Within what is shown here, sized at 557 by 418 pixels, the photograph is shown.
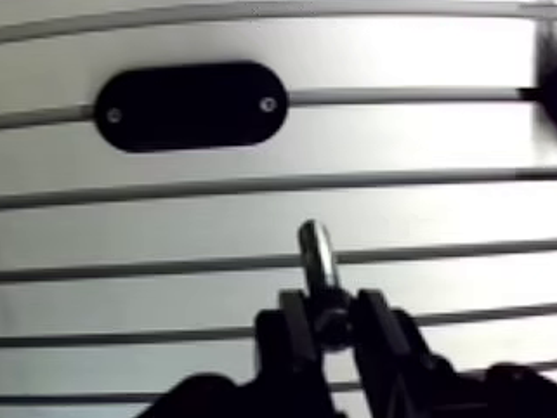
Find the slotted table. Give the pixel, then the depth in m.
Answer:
(89,266), 0.400 m

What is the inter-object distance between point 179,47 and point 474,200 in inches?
7.74

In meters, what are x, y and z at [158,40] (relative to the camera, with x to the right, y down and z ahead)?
(-0.063, -0.091, 0.346)

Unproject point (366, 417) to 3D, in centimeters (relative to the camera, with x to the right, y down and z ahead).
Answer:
(6.5, 14.7, 45.6)

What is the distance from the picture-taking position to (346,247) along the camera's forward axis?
40.3 centimetres

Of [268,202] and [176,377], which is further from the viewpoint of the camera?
[176,377]

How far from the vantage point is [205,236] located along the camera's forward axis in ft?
1.288

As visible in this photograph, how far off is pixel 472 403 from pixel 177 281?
0.996 feet

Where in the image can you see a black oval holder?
(191, 106)

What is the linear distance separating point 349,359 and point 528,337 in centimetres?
13.1

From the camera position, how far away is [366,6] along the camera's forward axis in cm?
35.2

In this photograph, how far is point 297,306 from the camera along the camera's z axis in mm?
166

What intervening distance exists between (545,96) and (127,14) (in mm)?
246

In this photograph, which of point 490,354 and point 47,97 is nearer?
point 47,97

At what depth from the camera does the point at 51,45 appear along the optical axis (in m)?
0.341

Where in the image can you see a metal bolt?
(318, 261)

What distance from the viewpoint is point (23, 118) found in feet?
1.183

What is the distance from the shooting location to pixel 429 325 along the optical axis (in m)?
0.433

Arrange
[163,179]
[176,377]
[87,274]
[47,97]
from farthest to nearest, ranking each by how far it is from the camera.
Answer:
[176,377]
[87,274]
[163,179]
[47,97]

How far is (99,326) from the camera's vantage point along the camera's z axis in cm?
41.1
